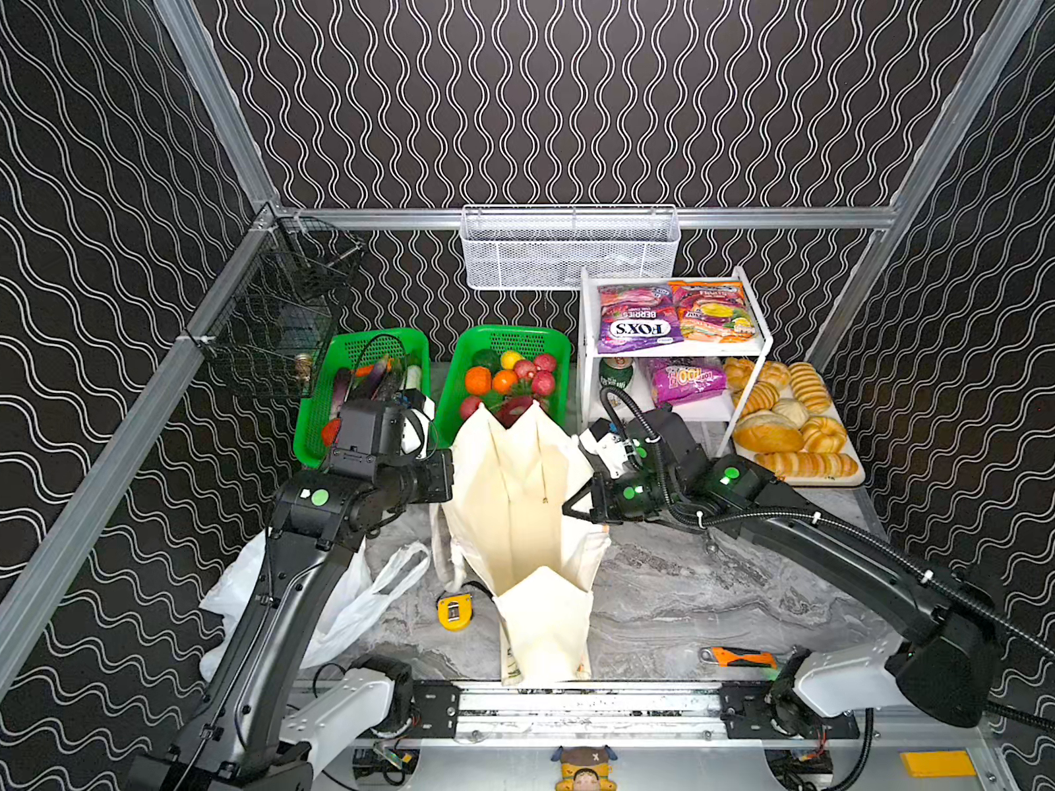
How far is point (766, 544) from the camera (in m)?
0.517
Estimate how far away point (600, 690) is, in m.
0.792
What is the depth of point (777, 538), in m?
0.501
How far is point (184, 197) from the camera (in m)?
0.729
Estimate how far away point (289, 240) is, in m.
0.965
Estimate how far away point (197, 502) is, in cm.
75.2
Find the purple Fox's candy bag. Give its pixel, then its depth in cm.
(628, 316), 79.4 cm
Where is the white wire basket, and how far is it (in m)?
(523, 246), 1.037 m
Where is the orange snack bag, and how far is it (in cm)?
(719, 312), 79.5 cm
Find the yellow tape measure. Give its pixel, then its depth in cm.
(455, 612), 83.9 cm
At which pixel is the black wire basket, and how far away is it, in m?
(270, 329), 0.953 m
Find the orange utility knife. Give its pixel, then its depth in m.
(725, 656), 0.804 m
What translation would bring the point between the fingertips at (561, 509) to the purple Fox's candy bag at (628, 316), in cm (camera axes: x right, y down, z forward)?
11.0, -29.8, 7.5
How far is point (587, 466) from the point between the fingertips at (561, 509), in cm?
7.5
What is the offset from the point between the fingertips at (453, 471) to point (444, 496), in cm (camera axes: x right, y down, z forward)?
1.0, 2.0, -10.7
